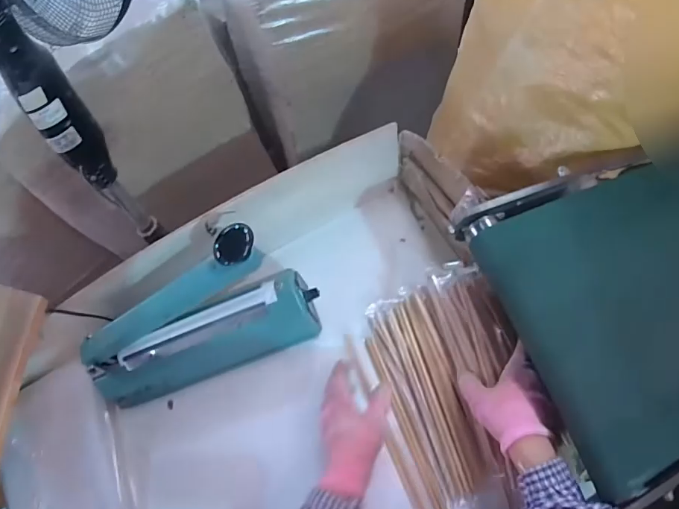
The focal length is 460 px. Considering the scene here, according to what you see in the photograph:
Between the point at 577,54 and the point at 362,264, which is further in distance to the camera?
the point at 362,264

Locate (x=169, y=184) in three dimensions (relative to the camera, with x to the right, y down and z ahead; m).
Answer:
(-0.373, -0.158, 0.957)

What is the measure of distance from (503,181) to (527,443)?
0.389m

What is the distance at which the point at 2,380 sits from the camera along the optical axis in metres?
0.454

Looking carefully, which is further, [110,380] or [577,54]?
[110,380]

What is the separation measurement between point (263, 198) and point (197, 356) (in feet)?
0.689

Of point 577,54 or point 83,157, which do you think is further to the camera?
point 83,157

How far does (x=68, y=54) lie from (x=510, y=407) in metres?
0.885

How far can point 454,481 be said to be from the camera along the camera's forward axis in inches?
17.59

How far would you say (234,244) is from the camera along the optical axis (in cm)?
45.5

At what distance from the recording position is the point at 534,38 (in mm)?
506

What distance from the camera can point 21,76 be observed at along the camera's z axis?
433mm

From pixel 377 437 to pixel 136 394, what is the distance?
339 millimetres

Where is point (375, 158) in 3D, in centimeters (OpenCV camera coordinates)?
(4.6, -12.6, 59.4)

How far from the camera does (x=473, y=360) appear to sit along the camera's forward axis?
0.481m

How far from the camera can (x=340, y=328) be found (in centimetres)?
58.0

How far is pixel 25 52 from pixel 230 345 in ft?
1.481

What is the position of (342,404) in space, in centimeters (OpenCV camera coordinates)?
(0.2, 15.4, 45.8)

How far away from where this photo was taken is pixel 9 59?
0.416m

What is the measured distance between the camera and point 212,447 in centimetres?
52.7

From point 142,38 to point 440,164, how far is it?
1.894 feet
